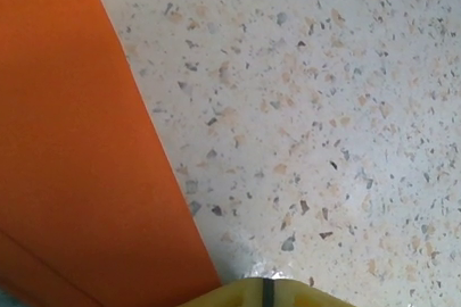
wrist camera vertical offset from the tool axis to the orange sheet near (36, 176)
Up: 3.4 centimetres.
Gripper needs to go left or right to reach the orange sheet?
Left.
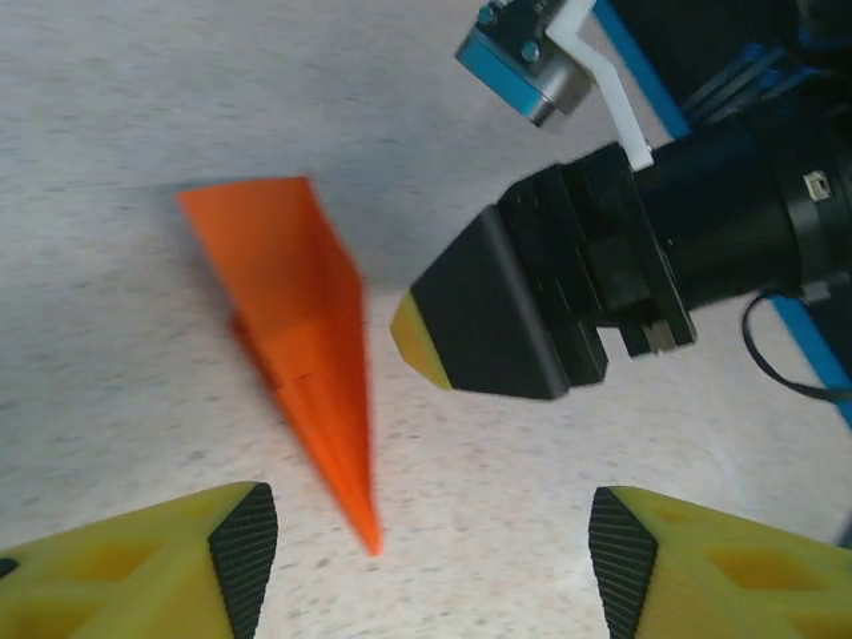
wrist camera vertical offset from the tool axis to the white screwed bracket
Up: 8.0 centimetres.
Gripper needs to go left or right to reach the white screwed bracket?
Right.
